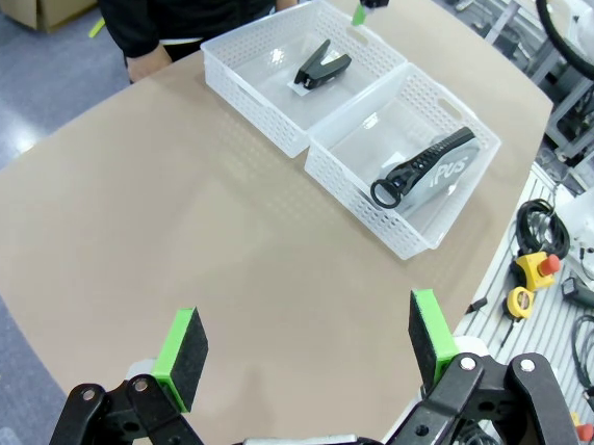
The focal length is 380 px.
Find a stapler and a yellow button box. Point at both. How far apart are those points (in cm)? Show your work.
Stapler: pixel (319, 62), depth ≈ 61.4 cm
Yellow button box: pixel (536, 269), depth ≈ 64.4 cm
Gap in the image plane ≈ 59.8 cm
Depth gap = 64.4 - 61.4 = 3.0 cm
Straight-line distance = sqrt(gap in the image plane^2 + depth gap^2) = sqrt(59.8^2 + 3.0^2) = 59.9 cm
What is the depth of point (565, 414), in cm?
6.3
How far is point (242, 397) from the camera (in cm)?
37.5
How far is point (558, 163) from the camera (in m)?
2.129
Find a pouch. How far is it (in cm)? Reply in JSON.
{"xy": [432, 168], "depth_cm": 47.8}
